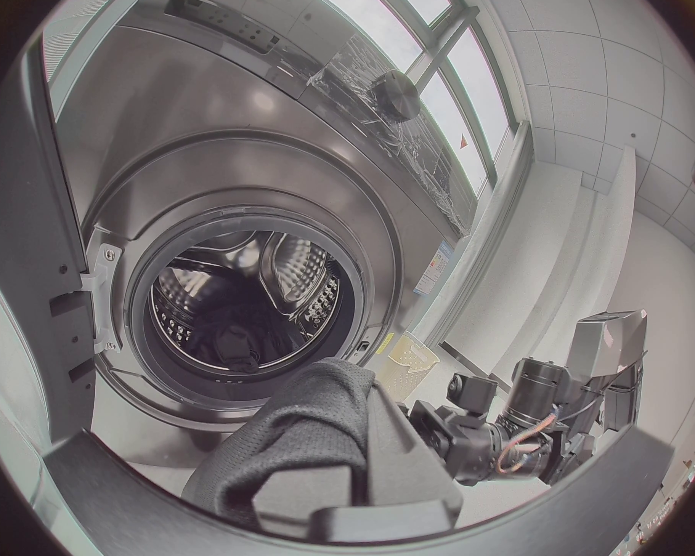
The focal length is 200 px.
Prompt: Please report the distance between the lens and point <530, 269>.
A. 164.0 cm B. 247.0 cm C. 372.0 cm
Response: A

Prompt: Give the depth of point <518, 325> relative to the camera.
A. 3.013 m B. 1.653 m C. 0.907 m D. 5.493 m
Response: B

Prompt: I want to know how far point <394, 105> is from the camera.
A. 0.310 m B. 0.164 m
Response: B

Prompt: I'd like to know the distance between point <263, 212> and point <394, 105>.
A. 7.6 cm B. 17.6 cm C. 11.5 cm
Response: B

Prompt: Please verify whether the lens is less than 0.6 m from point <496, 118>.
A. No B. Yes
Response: A

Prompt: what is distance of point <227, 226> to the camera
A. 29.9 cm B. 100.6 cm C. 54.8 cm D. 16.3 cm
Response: D

